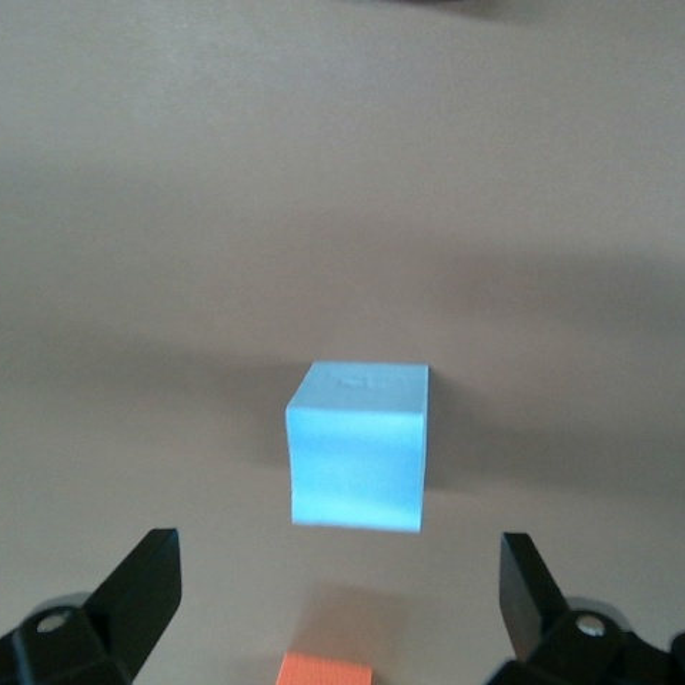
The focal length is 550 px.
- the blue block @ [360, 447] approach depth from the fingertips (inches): 3.2
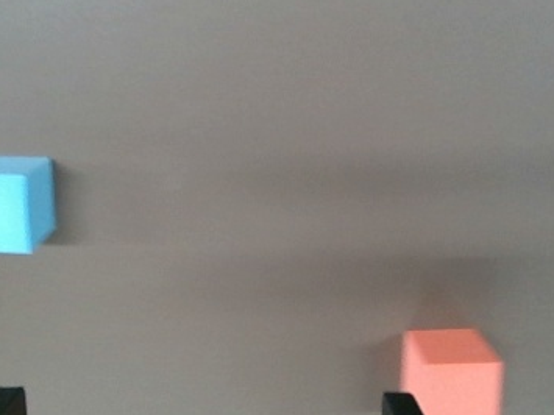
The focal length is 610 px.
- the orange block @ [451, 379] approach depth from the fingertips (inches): 11.8
